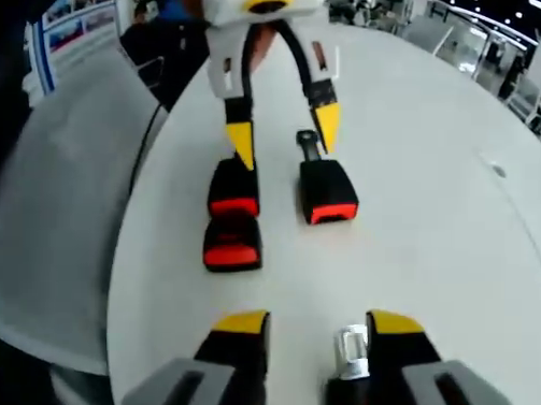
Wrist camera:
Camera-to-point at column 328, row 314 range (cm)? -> That's 16.7 centimetres.
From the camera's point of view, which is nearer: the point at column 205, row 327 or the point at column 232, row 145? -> The point at column 205, row 327 sits closer.
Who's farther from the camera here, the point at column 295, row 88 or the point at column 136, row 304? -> Farther: the point at column 295, row 88
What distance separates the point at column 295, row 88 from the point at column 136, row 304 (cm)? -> I get 44.4 centimetres.
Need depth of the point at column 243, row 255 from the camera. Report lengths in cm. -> Approximately 18.1 centimetres.
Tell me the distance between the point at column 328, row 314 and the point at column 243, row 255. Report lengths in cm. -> I get 8.6 centimetres.
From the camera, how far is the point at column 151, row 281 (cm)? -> Estimated at 19.2 centimetres.
